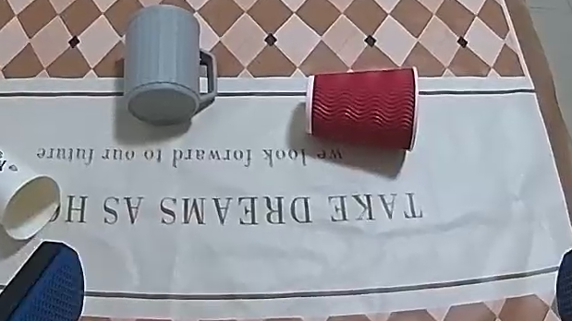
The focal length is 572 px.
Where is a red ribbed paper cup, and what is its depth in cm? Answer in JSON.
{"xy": [360, 109], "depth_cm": 55.9}
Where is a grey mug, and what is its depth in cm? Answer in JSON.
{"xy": [165, 74], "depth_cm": 54.8}
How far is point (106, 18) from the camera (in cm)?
66.9
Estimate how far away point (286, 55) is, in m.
0.666
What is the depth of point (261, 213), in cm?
55.5
